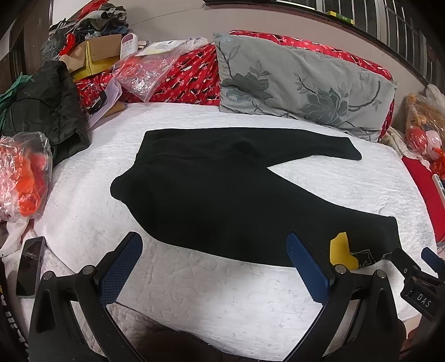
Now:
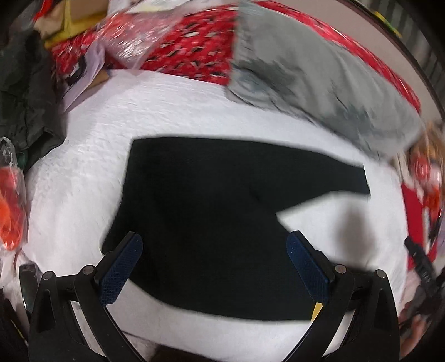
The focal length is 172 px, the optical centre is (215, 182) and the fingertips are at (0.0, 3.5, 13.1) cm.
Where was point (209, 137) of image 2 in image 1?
[205, 128]
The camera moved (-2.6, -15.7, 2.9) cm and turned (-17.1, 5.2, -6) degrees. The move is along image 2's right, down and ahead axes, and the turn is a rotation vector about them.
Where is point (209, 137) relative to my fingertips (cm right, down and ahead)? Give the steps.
Match in image 1: (205, 128)
Lens distortion: small
Without the rotation = (205, 128) rotated by (17.1, -5.2, 6) degrees = (196, 61)
Parallax in y = 61 − 137 = -76 px
Pixels from centre = 61 − 182 = -121 px
Depth = (focal length × move down − pixels from centre × move ahead) / parallax = (172 × (-15.7) − (-121) × 2.9) / (-76) = (-2700.4 − (-350.9)) / (-76) = -2349.5 / (-76) = 30.9 cm
Right of the camera ≈ -1.2 cm
Down from the camera ≈ -8.3 cm
From the fingertips = (right, down, depth) − fingertips = (-1.2, -8.3, 30.9) − (0.0, 3.5, 13.1) = (-1.2, -11.8, 17.8) cm
Is that point where the fingertips would close? no
